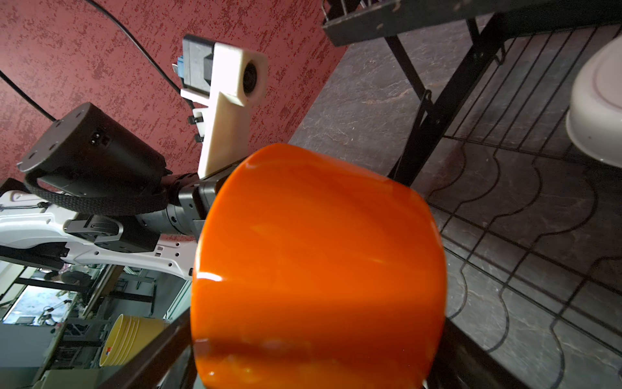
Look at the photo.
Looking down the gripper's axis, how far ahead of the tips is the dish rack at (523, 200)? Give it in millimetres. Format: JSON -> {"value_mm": 132}
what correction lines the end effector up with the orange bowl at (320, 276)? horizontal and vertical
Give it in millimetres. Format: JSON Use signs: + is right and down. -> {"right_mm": 3, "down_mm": -40}
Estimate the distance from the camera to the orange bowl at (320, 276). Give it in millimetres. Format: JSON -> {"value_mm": 62}
